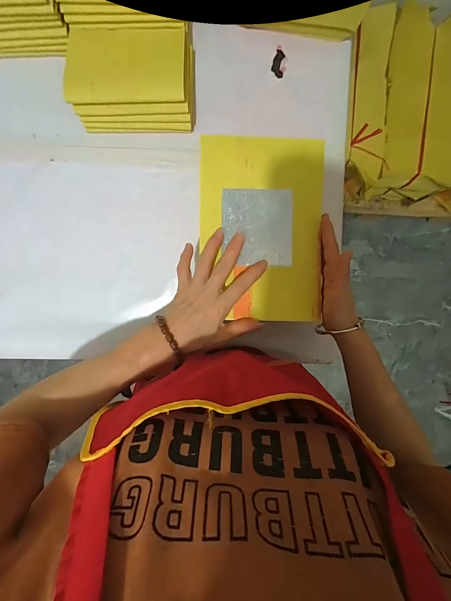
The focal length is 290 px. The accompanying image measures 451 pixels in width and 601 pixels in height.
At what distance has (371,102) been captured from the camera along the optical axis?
0.884 metres

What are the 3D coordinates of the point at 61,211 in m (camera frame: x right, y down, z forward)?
(-0.264, -0.143, 0.467)

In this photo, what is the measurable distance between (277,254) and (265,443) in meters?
0.235

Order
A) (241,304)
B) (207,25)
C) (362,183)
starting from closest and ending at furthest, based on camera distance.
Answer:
(241,304), (207,25), (362,183)

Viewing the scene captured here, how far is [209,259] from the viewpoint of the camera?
1.120 ft

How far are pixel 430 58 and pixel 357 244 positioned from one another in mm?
658

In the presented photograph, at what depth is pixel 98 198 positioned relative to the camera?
1.570 ft

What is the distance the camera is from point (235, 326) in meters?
0.349

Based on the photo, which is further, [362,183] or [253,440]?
[362,183]

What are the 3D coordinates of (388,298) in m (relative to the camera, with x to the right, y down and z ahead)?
(0.791, -0.011, 1.401)

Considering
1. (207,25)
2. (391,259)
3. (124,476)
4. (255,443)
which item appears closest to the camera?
(124,476)

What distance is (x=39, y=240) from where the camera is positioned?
1.547ft

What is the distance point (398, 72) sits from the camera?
2.866ft

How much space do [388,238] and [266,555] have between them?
4.922ft

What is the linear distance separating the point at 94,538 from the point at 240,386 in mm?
130

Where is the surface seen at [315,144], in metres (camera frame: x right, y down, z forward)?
(0.112, -0.193, 0.358)

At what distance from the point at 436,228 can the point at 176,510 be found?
1631 millimetres

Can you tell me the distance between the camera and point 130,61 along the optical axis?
378mm

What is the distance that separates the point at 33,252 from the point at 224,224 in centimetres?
33.3

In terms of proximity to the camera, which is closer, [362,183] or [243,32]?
[243,32]

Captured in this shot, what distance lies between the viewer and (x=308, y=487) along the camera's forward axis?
17.5 centimetres

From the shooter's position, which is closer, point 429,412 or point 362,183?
point 362,183

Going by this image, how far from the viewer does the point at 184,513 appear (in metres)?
0.158
